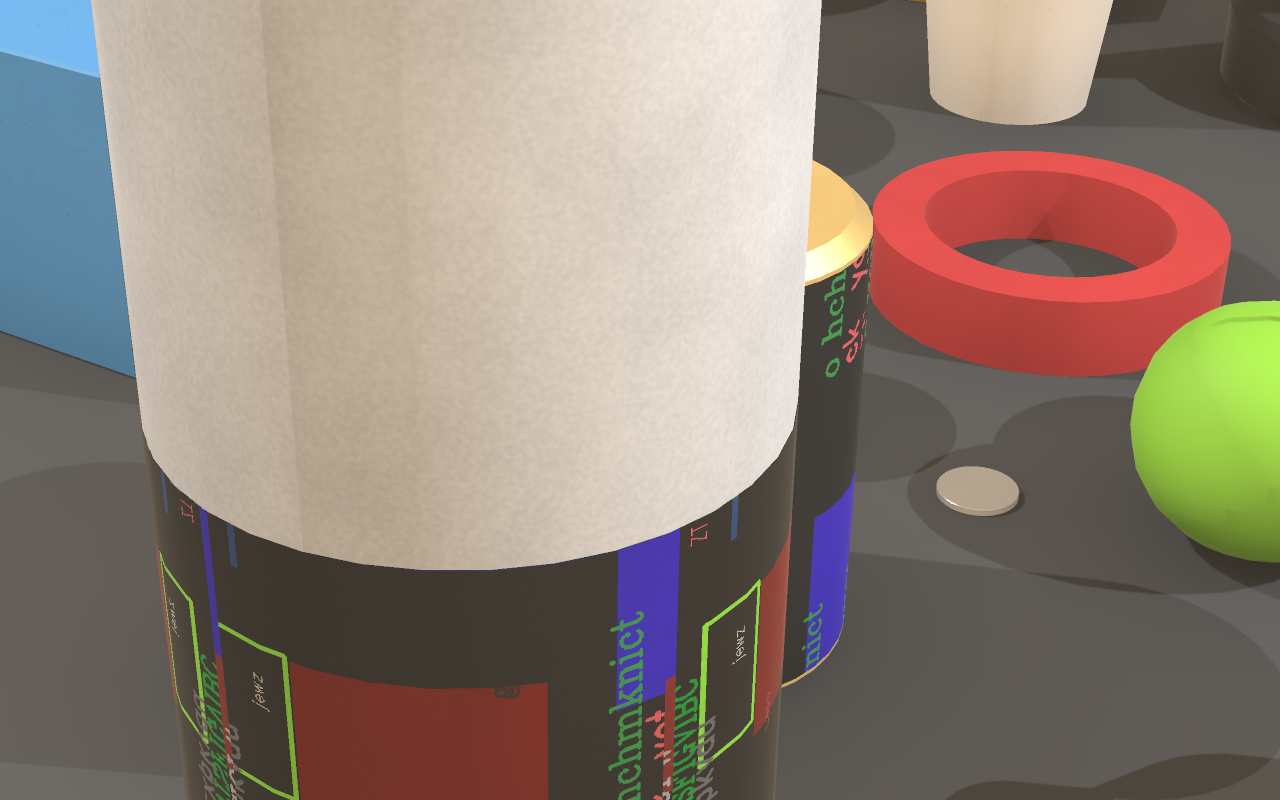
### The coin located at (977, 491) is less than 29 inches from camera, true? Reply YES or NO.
YES

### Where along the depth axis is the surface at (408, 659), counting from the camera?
About 10.1 inches

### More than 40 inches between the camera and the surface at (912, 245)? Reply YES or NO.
NO

